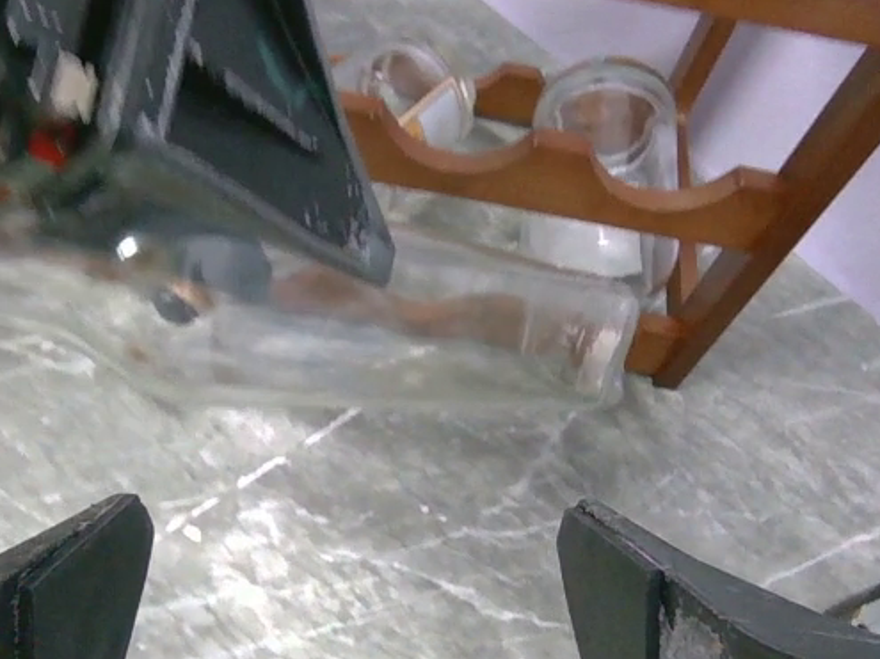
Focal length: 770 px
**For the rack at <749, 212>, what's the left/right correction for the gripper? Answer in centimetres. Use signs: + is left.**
-17.4

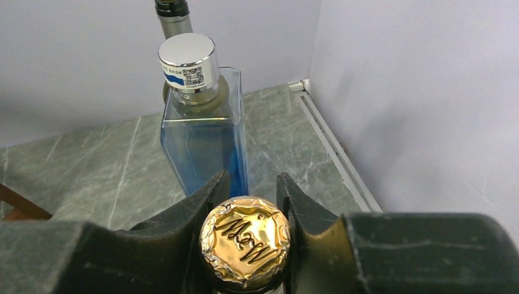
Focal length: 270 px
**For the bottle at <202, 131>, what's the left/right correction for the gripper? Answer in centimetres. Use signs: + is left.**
+3.5

